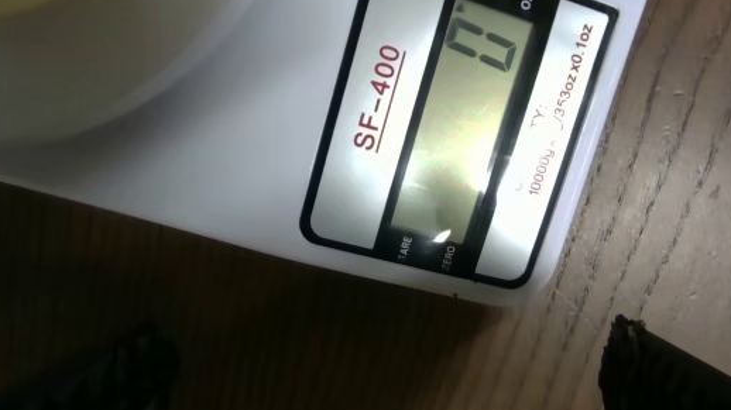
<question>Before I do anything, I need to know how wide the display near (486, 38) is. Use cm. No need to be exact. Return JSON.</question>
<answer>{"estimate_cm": 2}</answer>
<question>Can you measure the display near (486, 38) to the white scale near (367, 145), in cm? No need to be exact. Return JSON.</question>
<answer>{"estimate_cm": 3}</answer>
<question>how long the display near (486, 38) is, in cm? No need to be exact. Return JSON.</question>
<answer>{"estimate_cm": 5}</answer>
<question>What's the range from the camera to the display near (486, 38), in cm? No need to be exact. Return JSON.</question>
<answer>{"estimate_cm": 10}</answer>
